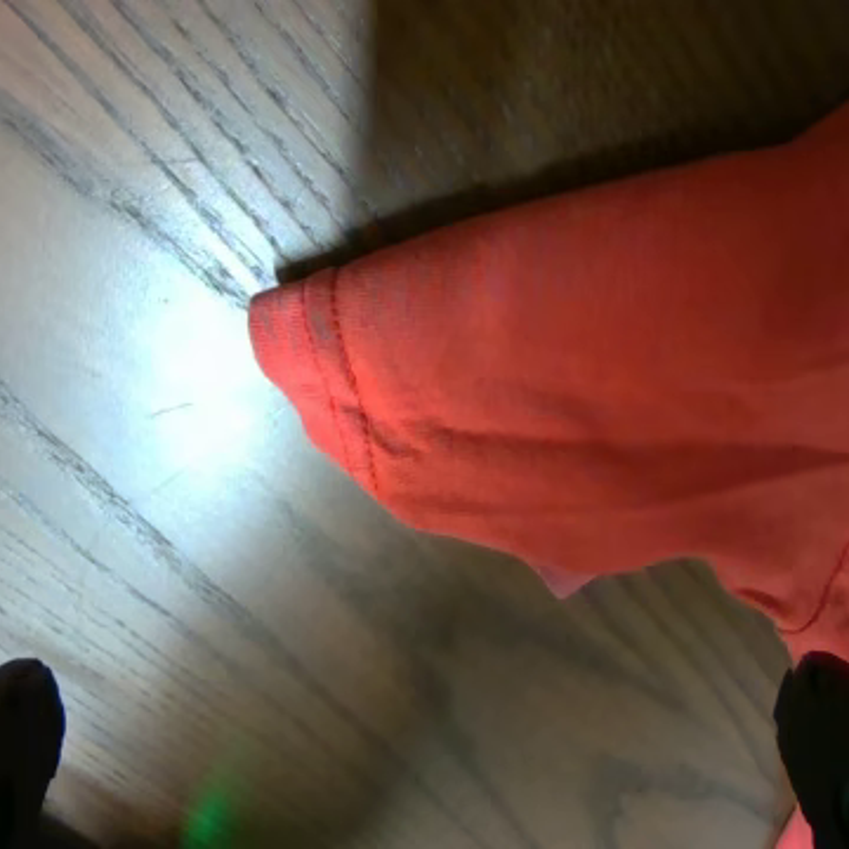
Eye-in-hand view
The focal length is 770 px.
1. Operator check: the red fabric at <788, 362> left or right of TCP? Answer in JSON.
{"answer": "right"}
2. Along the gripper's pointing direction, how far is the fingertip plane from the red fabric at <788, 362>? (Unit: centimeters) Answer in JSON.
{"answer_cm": 8}
